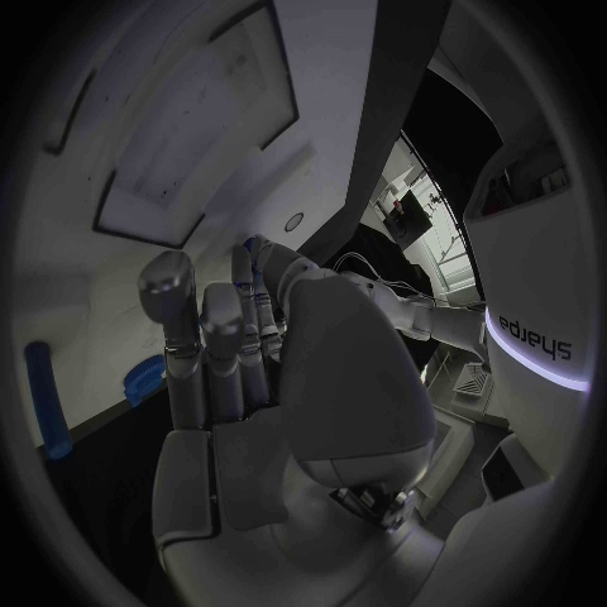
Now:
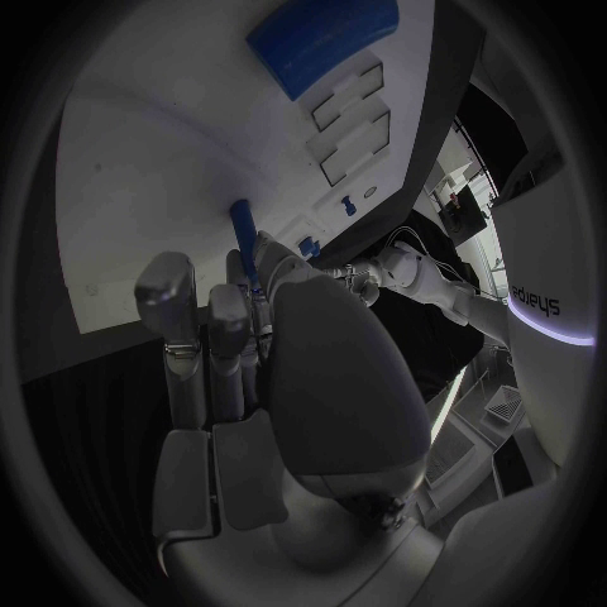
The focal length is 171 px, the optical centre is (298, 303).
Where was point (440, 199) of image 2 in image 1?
[384, 207]
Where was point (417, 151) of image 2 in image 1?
[364, 151]
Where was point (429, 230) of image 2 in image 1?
[376, 242]
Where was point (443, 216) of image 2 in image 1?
[388, 224]
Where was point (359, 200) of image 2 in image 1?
[279, 239]
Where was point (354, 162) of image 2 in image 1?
[222, 183]
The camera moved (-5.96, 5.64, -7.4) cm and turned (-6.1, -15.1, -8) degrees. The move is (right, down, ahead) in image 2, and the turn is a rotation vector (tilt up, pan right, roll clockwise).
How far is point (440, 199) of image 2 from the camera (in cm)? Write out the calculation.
In image 1: (384, 207)
Lens distortion: too large to triangulate
Depth: about 112.7 cm
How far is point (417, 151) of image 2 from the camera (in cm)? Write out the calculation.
In image 1: (364, 151)
Lens distortion: too large to triangulate
Depth: about 17.6 cm
